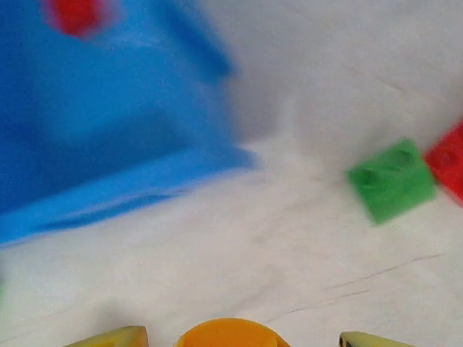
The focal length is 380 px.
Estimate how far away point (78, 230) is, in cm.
25.2
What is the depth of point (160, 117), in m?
0.230
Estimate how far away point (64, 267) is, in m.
0.256
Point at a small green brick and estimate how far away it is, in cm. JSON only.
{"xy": [394, 180], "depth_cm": 16.6}
